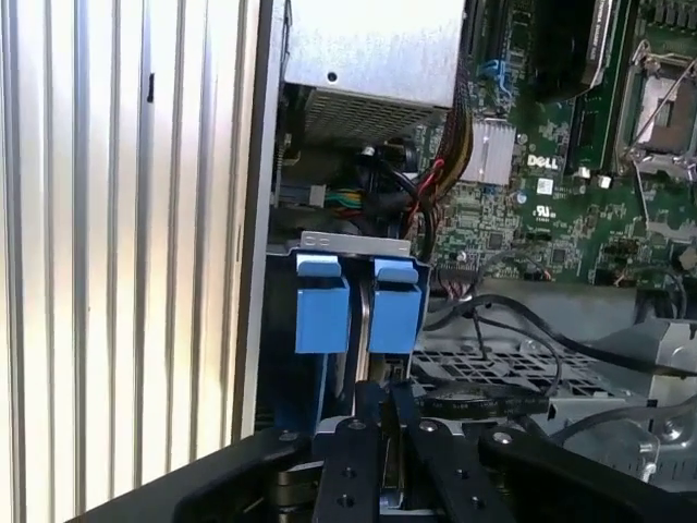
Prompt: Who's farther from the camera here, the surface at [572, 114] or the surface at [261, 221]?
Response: The surface at [572, 114].

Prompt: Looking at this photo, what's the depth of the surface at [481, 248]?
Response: 32.7 cm.

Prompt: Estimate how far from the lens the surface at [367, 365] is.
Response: 18.2 cm.

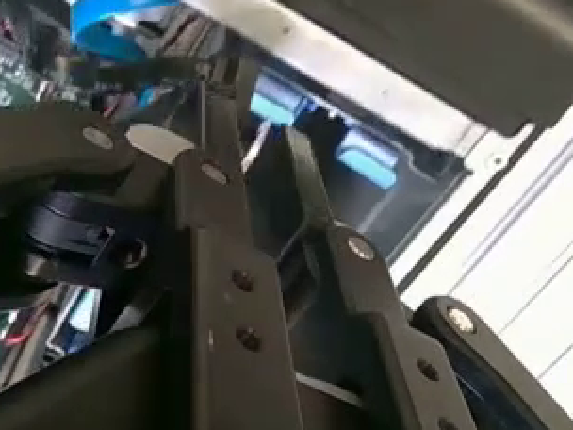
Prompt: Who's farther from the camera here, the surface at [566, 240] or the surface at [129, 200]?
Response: The surface at [566, 240].

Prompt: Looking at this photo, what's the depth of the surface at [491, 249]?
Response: 40.0 cm.

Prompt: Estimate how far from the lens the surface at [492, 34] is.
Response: 17.2 cm.

